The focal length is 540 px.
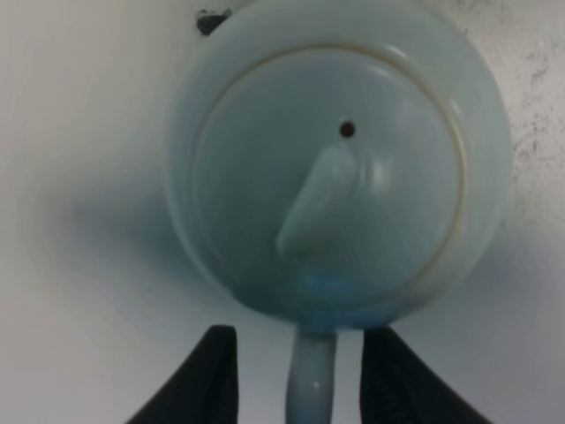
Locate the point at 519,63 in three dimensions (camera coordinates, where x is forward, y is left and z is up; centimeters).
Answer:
(14.7, -6.4, 4.0)

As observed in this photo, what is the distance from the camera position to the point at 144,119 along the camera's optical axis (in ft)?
0.553

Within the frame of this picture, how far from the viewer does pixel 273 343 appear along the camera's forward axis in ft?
0.605

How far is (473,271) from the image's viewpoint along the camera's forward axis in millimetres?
165

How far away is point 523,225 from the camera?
159 mm

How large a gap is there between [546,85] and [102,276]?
0.495ft

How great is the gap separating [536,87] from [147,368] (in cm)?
15.6

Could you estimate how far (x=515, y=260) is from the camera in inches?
6.38

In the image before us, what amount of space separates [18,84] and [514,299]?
16.9 centimetres

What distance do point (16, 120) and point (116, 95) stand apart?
0.120 ft

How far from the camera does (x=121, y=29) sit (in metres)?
0.162

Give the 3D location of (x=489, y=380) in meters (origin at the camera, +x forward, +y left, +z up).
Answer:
(0.174, -0.067, -0.055)

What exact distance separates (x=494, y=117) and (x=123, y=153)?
0.112 meters

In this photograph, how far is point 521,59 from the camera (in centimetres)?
14.6

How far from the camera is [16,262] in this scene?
192 mm

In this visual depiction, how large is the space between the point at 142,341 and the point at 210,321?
0.027m

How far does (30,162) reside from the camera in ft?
0.590

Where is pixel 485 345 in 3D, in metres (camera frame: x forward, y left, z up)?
(0.171, -0.064, -0.043)
